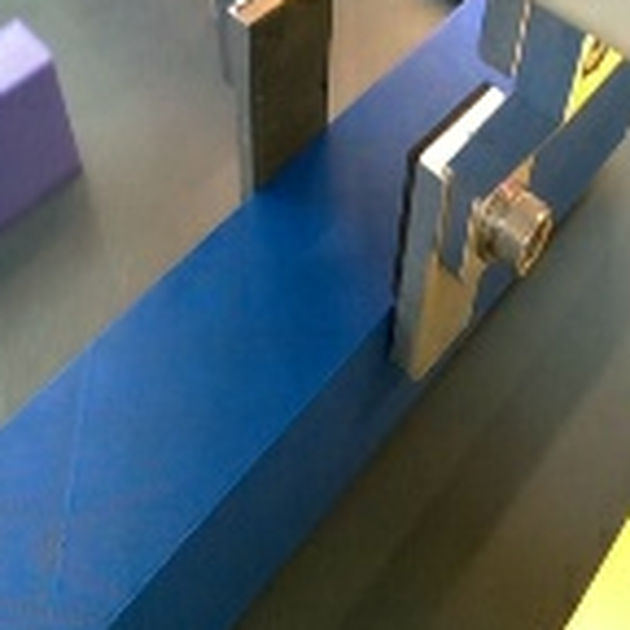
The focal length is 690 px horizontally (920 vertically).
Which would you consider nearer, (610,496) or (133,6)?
(610,496)

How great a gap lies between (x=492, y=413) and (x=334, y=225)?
54mm

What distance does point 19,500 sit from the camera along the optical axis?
12.8 centimetres

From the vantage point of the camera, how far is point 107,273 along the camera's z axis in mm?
199

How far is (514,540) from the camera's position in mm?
156

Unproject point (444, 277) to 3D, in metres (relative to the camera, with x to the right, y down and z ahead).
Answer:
(0.026, -0.005, 0.138)

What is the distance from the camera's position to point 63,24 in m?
0.26

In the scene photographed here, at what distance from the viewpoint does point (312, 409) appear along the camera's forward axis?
0.14m

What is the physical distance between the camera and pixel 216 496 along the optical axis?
0.13 metres

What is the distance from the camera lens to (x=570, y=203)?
0.21 m

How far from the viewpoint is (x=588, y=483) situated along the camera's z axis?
16.3 cm

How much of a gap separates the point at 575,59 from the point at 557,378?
78mm

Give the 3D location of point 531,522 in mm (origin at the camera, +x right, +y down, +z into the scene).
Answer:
(51, 36, 158)

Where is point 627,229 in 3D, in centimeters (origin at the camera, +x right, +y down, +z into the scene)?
(9.3, -1.9, 20.5)

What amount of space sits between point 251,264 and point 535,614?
0.09 metres

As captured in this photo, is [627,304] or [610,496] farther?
[627,304]

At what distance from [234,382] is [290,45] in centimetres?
6.0

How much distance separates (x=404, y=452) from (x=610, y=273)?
0.252ft

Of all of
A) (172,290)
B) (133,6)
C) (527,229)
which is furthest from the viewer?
(133,6)

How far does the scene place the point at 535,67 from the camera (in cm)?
12.6

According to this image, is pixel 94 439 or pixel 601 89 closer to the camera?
pixel 94 439

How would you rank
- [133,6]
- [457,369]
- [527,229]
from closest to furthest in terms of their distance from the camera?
[527,229] → [457,369] → [133,6]
